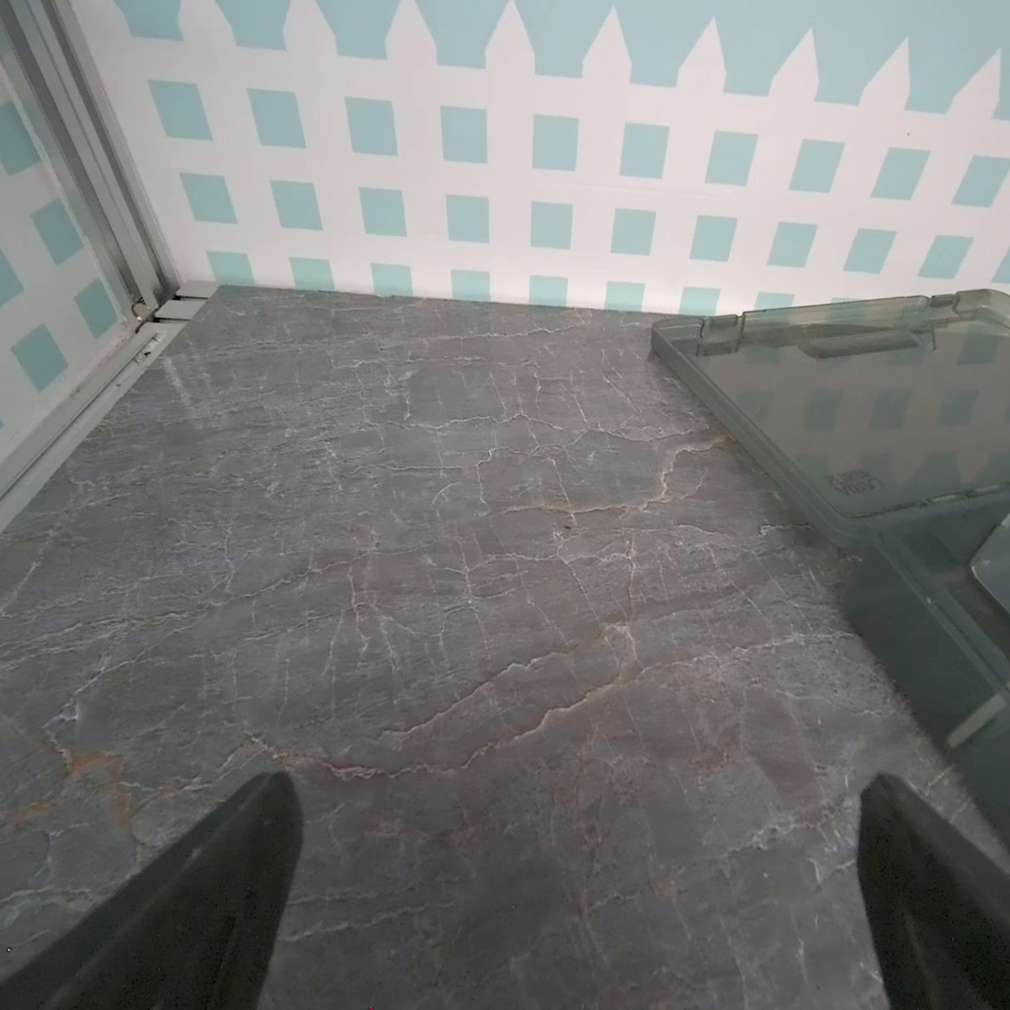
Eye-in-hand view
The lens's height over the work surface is 196 mm.
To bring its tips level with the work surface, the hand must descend 94 mm.
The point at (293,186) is 50 mm above the work surface.
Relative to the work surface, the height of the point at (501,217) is 40 mm.
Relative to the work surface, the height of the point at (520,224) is 37 mm.
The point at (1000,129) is 117 mm above the work surface.
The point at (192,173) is 53 mm above the work surface.
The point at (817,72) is 136 mm above the work surface.
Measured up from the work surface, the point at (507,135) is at 89 mm.
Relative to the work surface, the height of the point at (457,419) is 0 mm.
